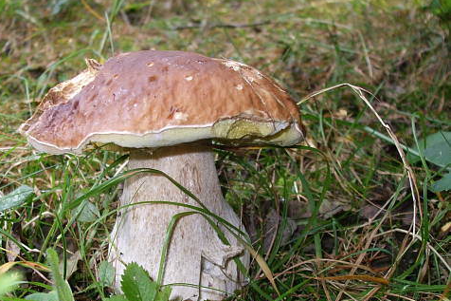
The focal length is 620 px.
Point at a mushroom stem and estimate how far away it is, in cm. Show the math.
Location: (190, 231)
Opposite edges: (153, 151), (202, 299)
Apparent size = √((202 − 153)² + (299 − 151)²) = 156 px
Real size ≈ 8.1 cm
Distance = focal length × real size / apparent size = 620 × 8.1 / 156 = 32.2 cm
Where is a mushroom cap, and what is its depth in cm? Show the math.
Location: (164, 104)
Opposite edges: (22, 124), (292, 102)
Apparent size = √((292 − 22)² + (124 − 102)²) = 271 px
Real size ≈ 12.1 cm
Distance = focal length × real size / apparent size = 620 × 12.1 / 271 = 27.7 cm
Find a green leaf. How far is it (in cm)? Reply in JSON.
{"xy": [2, 202], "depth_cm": 33.3}
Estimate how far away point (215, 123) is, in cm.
26.8
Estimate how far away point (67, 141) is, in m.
0.28
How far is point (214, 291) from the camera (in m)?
0.32
